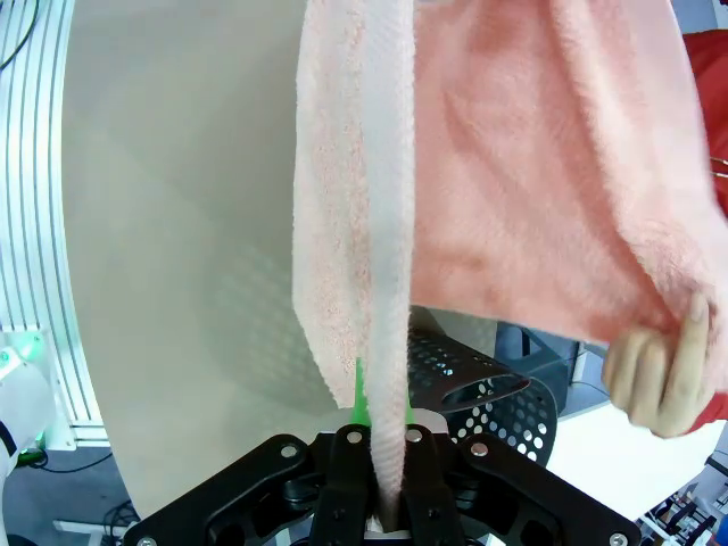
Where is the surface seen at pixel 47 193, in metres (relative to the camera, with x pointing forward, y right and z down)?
(0.506, -0.510, -0.139)

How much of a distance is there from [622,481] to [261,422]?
0.994 meters

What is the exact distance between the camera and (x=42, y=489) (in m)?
1.378

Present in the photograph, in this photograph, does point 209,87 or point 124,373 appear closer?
point 209,87

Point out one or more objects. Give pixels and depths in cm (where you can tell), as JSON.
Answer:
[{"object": "towel", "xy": [364, 228]}, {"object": "basket", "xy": [490, 393], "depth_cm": 40.5}]

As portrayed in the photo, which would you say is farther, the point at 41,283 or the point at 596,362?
the point at 596,362

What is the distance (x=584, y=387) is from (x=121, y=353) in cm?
218.4

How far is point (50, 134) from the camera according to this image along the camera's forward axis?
486mm

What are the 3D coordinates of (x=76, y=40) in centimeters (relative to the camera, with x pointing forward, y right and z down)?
(35.4, -35.9, -29.9)

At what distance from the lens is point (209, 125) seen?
0.435 meters

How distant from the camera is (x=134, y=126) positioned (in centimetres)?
40.9

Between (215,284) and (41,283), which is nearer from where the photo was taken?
(215,284)

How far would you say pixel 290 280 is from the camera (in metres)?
0.506

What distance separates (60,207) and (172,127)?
0.282m

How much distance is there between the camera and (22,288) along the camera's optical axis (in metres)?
0.521

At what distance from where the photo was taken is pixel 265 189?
0.472 m

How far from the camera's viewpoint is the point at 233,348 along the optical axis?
1.661 ft

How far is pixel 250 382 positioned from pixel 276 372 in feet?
0.127
